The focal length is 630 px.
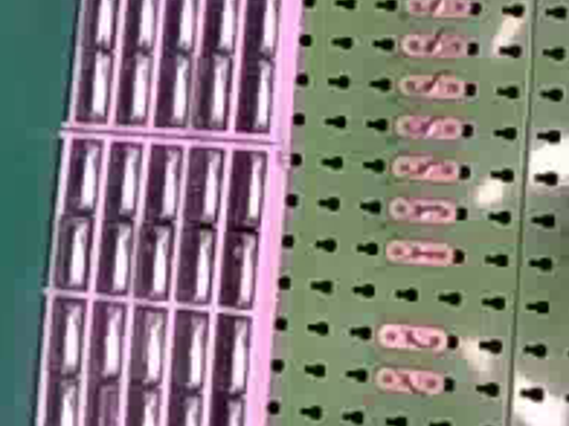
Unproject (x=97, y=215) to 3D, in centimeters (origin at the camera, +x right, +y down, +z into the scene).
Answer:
(-18.8, 0.3, 62.1)

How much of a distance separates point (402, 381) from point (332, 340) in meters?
0.092

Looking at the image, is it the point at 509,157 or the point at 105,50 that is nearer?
the point at 105,50

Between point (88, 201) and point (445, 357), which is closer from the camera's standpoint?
point (88, 201)

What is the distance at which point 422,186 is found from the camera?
74.8 centimetres

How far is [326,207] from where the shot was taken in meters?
0.768

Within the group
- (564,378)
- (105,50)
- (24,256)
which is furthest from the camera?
(564,378)

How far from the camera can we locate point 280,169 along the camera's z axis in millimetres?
678

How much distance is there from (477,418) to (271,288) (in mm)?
282

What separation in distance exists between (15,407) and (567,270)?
0.608m

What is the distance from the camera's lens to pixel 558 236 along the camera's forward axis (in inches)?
28.80

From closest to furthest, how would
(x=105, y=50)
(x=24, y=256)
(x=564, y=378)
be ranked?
(x=24, y=256) → (x=105, y=50) → (x=564, y=378)

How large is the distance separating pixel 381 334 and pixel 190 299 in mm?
251

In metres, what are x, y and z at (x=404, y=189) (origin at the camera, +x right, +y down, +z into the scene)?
(0.142, -0.028, 0.750)

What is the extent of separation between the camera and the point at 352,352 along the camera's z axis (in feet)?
2.444

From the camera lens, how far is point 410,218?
2.451 ft

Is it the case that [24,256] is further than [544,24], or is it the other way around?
[544,24]

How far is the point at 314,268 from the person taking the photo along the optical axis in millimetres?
754

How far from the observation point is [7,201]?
54.8 cm

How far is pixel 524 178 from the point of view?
73.9cm

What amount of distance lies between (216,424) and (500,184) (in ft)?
1.379

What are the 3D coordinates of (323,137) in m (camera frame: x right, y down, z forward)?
(0.047, -0.092, 0.763)

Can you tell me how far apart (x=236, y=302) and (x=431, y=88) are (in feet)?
1.168
